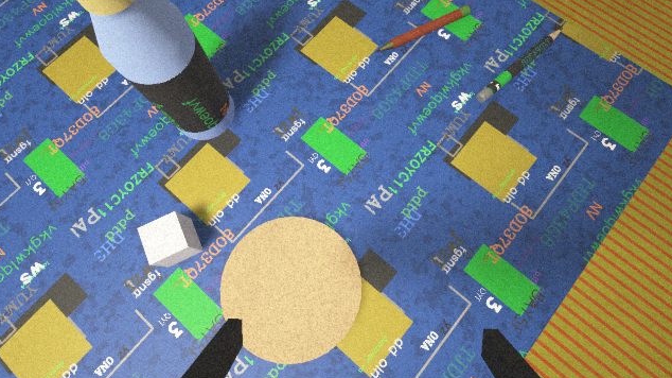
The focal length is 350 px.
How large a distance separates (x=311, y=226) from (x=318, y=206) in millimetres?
18

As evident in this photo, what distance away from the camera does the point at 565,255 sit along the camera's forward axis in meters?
0.27

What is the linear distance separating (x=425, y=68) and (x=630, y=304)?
3.573 feet

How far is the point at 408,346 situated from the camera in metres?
0.25

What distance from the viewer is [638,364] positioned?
3.101 feet

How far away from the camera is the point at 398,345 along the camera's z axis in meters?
0.25

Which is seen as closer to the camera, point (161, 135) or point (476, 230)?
point (476, 230)

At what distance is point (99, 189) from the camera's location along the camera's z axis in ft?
0.94

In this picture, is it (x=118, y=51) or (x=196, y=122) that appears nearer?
(x=118, y=51)

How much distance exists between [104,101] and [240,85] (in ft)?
0.39

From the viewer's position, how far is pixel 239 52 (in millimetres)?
318

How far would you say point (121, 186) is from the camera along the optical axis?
286 millimetres

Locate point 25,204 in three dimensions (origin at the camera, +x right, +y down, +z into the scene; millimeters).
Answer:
(-249, 12, 284)

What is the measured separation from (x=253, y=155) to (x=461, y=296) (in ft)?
0.64

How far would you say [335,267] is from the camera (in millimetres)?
262

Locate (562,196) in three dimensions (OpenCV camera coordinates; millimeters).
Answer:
(177, 6, 277)

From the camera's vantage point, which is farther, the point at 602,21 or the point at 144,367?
the point at 602,21
